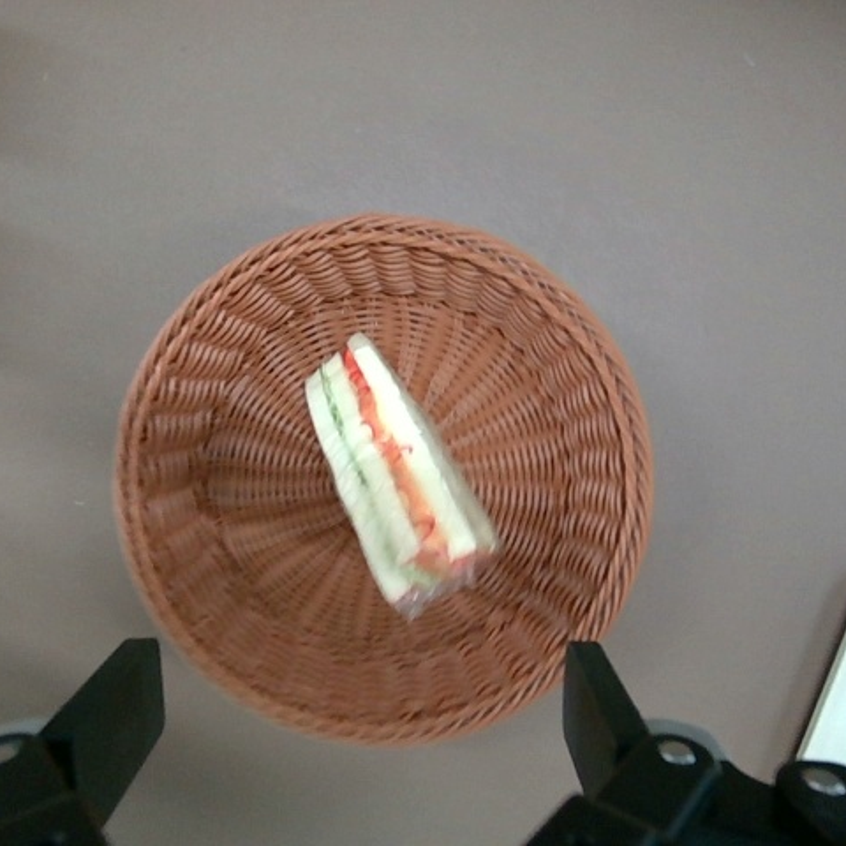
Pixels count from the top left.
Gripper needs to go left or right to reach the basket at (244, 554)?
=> Left
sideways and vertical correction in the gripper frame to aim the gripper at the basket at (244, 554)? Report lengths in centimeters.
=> Left 9.4 centimetres, down 6.5 centimetres
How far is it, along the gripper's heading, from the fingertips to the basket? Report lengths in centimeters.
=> 24.9 centimetres
